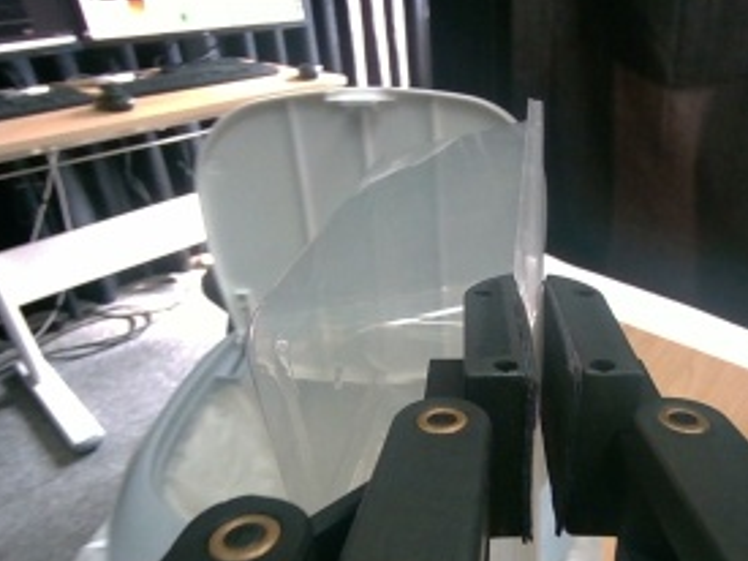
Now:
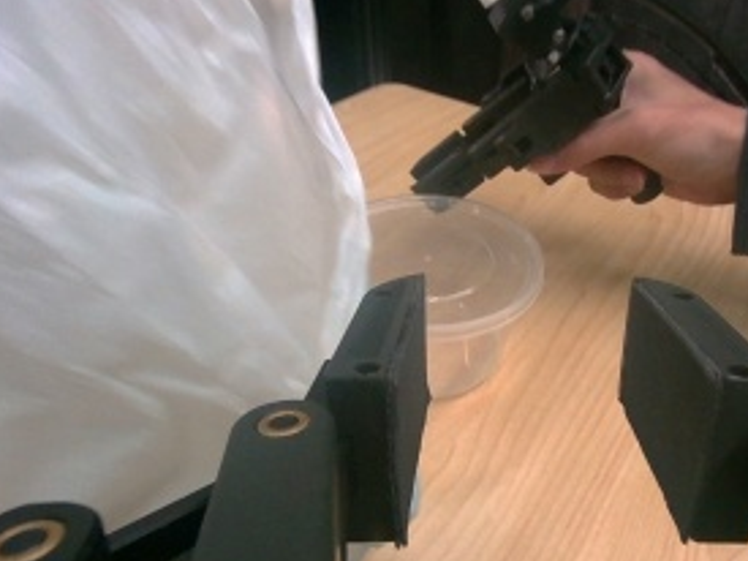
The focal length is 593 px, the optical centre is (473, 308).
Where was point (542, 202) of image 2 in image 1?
hidden
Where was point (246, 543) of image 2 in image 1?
on the gripper
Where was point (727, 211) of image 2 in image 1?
out of view
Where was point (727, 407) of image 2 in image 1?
on the gripper
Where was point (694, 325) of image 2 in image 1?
on the gripper
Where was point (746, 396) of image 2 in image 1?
on the gripper
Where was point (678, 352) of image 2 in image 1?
on the gripper
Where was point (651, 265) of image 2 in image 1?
out of view
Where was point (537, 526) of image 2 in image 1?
out of view
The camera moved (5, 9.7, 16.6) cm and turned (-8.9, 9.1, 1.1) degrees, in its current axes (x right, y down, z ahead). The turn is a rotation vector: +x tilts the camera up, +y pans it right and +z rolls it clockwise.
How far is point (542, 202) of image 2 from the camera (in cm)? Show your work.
Same point in image 1: hidden, so can't triangulate
Depth ≈ 48.7 cm
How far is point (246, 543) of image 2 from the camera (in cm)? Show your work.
Same point in image 1: it moves with the camera, so can't triangulate
Depth ≈ 5.3 cm
